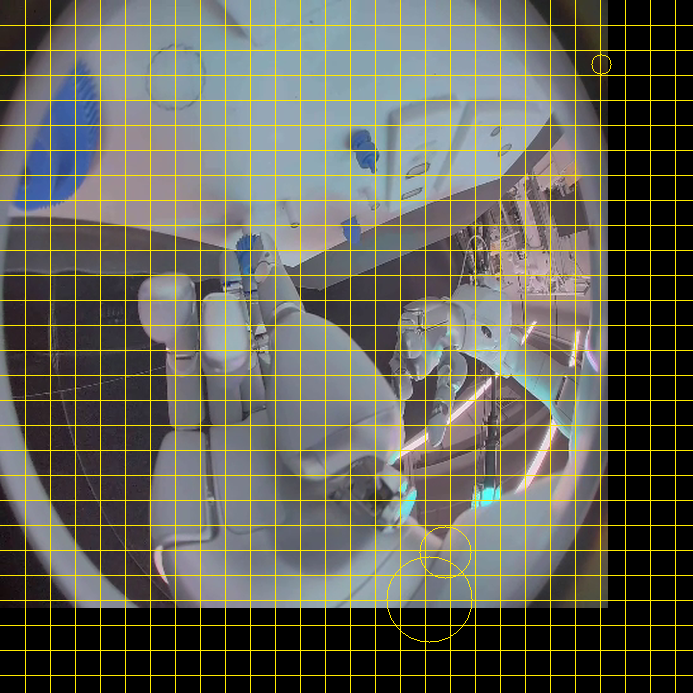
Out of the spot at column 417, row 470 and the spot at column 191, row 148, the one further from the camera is the spot at column 417, row 470.
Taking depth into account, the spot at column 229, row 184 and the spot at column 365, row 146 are 8.7cm apart.
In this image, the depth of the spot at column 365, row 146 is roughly 8.5cm.
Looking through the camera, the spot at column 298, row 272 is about 34.5cm away.
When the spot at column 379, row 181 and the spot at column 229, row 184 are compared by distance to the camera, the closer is the spot at column 229, row 184.
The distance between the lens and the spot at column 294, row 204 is 13.5cm.
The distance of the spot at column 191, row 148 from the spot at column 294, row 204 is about 9.0cm.
